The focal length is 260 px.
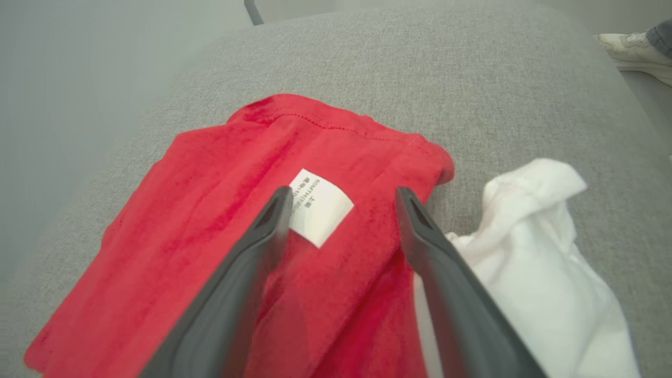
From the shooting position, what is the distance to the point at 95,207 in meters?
0.191

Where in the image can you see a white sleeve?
[531,262]

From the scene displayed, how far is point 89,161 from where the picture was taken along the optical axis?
0.236m

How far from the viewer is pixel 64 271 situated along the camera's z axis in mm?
155

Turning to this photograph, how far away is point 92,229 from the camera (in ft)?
0.579

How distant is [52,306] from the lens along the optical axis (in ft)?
0.449

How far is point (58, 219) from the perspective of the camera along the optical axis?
7.37 inches

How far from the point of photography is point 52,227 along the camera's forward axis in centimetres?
18.2

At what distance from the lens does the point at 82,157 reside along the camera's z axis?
242mm
